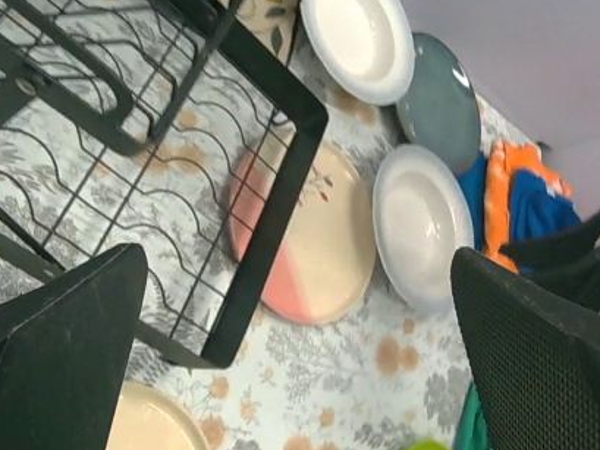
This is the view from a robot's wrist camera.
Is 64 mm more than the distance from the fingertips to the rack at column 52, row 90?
Nope
